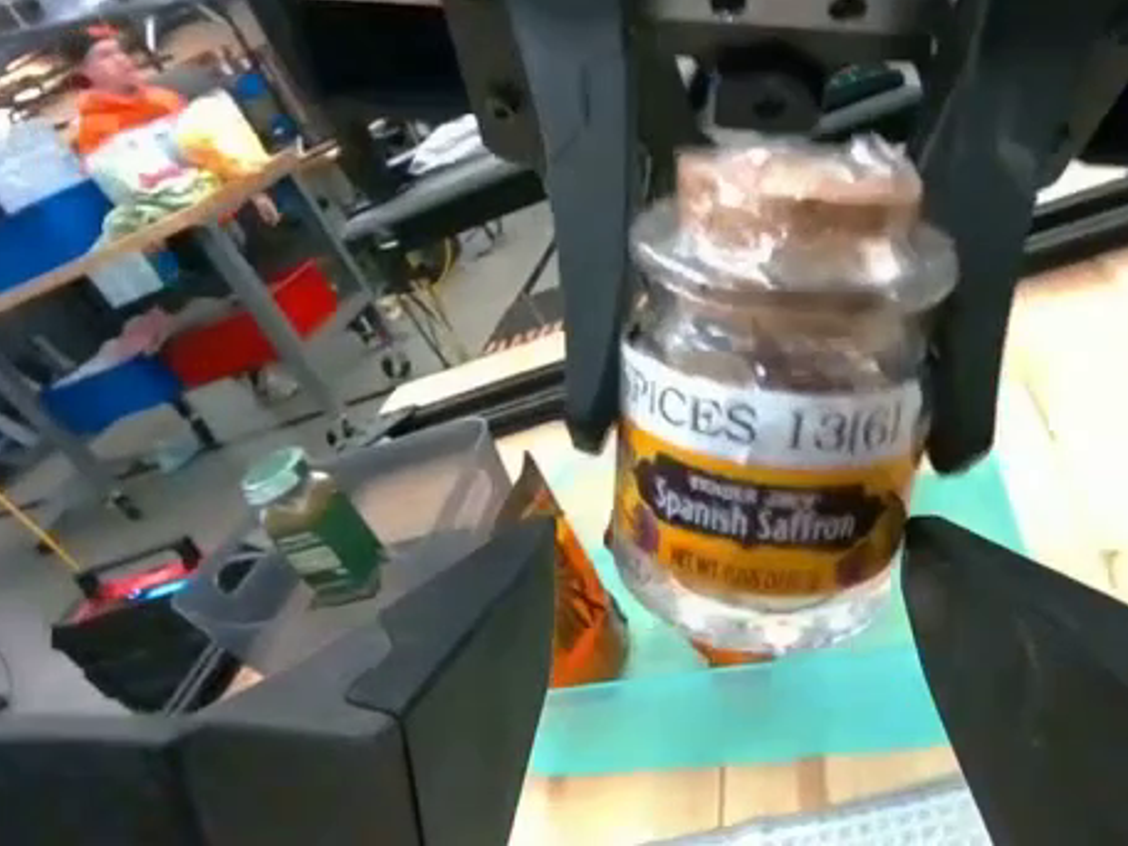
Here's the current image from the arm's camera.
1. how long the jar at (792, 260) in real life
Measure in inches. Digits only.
2.4
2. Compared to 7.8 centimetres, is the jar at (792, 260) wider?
No
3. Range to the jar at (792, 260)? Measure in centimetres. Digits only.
8.3
